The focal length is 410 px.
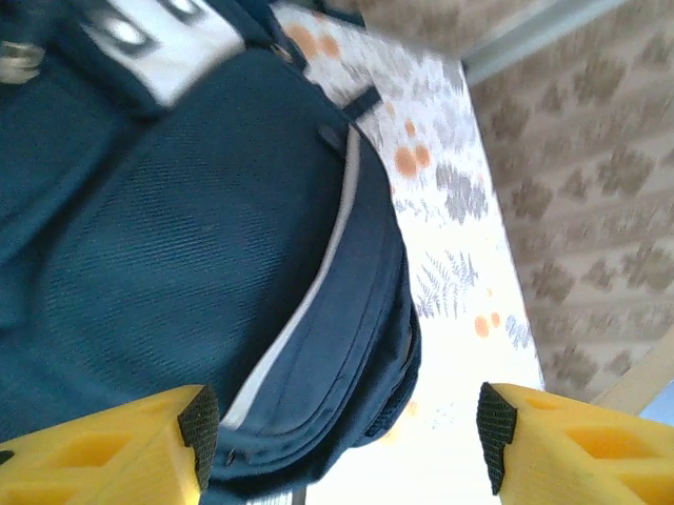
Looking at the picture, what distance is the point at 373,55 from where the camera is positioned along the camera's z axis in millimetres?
509

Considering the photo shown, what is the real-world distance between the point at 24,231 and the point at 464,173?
1.793ft

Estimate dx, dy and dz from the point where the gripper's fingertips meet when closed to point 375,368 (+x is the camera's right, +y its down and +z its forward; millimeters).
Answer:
(22, 43, 182)

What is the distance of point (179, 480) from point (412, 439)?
39.1 centimetres

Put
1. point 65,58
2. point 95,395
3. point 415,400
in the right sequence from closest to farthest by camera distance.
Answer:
1. point 95,395
2. point 65,58
3. point 415,400

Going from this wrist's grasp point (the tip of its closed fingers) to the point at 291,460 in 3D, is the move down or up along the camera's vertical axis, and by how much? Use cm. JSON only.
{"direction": "down", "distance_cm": 8.1}

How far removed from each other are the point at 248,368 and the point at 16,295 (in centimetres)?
9.8

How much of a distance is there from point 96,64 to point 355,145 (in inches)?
6.49

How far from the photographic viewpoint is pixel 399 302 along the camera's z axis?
31.4 cm

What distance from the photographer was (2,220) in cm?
15.9

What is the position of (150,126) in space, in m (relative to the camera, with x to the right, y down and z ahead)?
(-0.096, -0.063, 0.204)

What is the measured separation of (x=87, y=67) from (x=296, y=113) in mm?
126

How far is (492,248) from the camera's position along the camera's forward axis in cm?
60.8

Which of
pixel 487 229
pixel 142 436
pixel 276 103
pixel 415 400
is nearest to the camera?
pixel 142 436

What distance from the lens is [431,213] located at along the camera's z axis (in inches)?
20.56

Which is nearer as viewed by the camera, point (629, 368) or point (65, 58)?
point (65, 58)

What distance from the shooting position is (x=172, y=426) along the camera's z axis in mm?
72

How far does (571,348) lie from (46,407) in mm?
719

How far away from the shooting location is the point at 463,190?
1.927 ft

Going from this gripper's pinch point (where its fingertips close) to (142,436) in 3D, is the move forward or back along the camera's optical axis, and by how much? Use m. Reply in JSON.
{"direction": "back", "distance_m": 0.026}

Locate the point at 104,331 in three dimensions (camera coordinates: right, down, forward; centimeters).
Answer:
(-9.4, 3.1, 16.2)

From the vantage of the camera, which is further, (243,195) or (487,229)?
(487,229)

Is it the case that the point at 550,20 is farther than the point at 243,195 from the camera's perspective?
Yes

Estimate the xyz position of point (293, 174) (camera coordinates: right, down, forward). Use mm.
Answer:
(-30, -51, 263)

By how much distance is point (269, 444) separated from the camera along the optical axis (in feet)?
0.68

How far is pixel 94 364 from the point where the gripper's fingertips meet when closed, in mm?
118

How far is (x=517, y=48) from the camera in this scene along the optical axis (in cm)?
66.4
